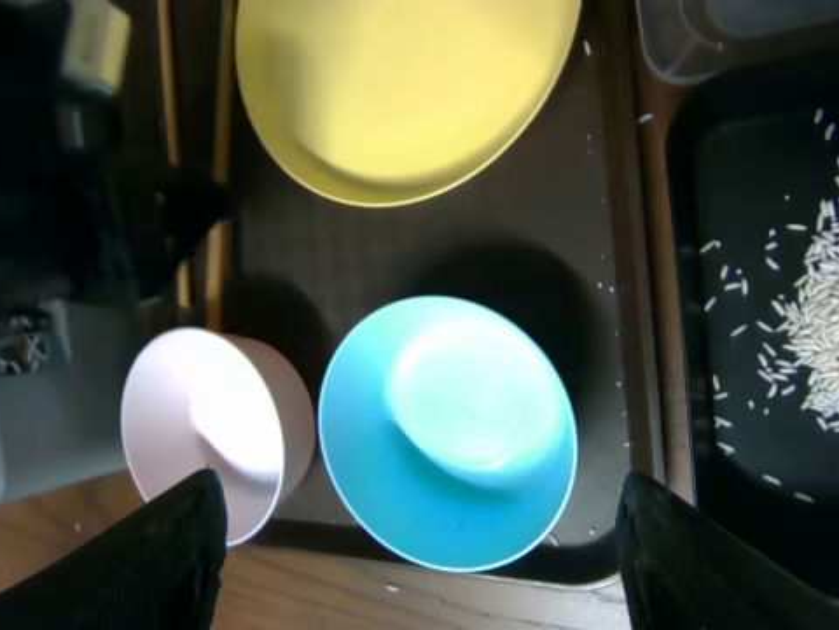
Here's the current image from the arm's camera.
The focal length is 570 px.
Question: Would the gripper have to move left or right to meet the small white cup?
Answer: left

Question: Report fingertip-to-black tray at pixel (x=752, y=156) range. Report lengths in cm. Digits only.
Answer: 21.6

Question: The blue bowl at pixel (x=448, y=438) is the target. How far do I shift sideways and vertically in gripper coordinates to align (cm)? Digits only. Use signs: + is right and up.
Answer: [1.6, -10.4]

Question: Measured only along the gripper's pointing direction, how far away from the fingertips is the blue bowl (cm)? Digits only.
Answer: 16.1

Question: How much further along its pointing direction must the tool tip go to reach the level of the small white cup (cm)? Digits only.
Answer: 22.2

